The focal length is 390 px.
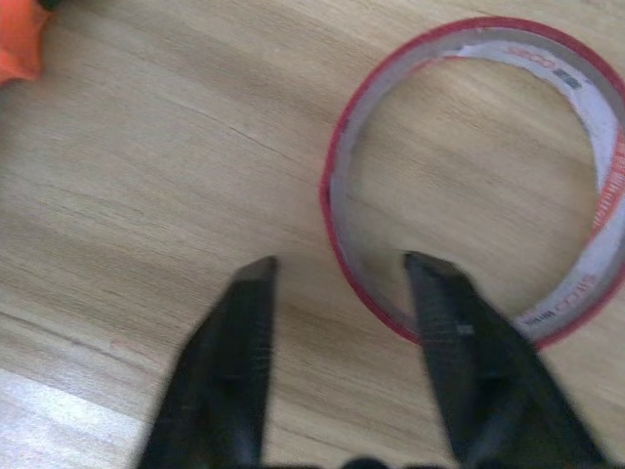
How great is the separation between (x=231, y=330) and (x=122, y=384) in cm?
6.4

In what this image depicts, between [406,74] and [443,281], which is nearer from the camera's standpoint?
[443,281]

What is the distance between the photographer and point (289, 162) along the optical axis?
112 mm

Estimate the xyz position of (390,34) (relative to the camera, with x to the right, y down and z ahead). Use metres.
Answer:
(0.024, -0.058, 0.111)

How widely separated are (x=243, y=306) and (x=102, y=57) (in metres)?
0.086

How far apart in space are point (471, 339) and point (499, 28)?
0.090m

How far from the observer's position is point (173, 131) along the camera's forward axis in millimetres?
112

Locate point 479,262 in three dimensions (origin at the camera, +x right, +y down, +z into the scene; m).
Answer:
(0.054, 0.009, 0.119)

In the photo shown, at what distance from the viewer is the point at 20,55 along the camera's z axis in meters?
0.101

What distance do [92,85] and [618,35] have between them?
0.155 meters

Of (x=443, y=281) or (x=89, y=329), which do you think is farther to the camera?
(x=89, y=329)

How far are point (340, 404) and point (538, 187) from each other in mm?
91

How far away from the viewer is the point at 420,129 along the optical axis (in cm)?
11.6

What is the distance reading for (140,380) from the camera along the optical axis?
0.373 feet

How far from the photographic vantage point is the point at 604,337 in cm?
11.9

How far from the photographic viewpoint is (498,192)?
117 mm

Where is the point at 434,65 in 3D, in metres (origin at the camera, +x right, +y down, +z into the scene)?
(0.038, -0.050, 0.114)

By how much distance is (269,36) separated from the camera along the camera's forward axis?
0.110 meters

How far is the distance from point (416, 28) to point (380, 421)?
11.9 cm

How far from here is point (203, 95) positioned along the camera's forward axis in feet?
0.360
